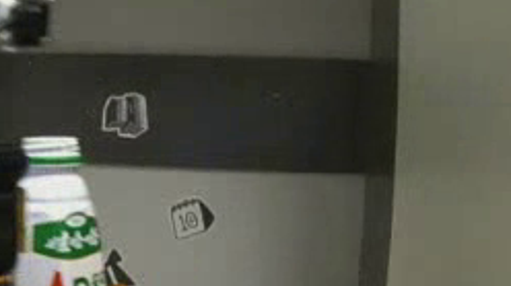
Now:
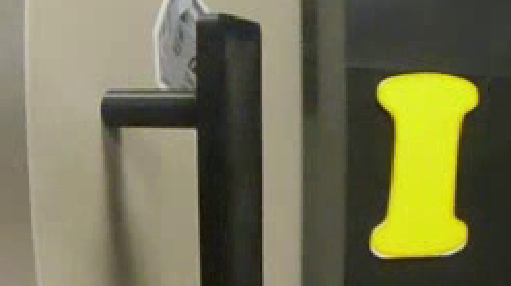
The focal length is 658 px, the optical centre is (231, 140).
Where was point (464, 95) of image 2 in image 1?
out of view
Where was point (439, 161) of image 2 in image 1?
out of view
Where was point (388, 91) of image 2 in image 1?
hidden
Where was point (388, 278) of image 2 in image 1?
out of view
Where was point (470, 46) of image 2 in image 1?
out of view
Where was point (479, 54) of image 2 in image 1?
out of view
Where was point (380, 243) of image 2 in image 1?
out of view
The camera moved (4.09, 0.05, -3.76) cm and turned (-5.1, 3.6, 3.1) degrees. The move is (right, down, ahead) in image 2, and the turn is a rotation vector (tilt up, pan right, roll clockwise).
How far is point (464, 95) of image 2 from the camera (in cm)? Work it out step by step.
In image 1: out of view, so can't triangulate
Depth by eye ≈ 97.3 cm
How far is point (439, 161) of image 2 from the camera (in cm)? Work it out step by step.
In image 1: out of view, so can't triangulate
Depth by eye ≈ 98.5 cm
